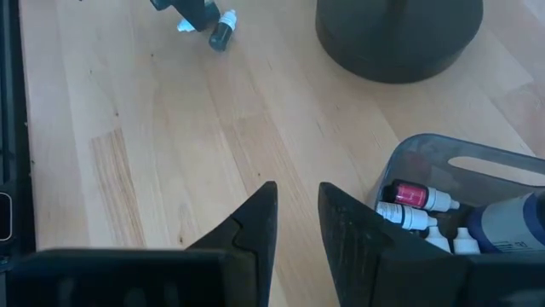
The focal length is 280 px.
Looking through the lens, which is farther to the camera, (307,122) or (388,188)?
(307,122)

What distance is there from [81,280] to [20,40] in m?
0.427

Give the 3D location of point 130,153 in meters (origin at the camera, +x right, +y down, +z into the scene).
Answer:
(-0.133, 0.001, 0.261)

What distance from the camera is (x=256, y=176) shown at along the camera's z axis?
242 millimetres

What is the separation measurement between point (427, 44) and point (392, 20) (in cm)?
3.8

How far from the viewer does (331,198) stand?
0.088m

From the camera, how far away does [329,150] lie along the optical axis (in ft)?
0.803

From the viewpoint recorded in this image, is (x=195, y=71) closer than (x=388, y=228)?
No

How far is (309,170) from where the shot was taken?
0.240m

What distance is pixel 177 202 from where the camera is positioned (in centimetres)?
24.0

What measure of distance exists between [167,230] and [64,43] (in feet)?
0.854

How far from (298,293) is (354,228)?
0.538ft

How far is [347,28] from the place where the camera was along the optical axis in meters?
0.257

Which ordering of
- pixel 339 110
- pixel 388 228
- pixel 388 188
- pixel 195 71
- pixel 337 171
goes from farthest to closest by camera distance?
pixel 195 71, pixel 339 110, pixel 337 171, pixel 388 188, pixel 388 228

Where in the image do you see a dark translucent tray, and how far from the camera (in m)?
(443, 166), 0.184 m

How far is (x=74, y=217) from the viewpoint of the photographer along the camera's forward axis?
0.245 meters

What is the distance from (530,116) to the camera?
0.788ft

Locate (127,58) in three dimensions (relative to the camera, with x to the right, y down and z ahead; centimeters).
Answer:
(-15.8, -10.3, 30.2)
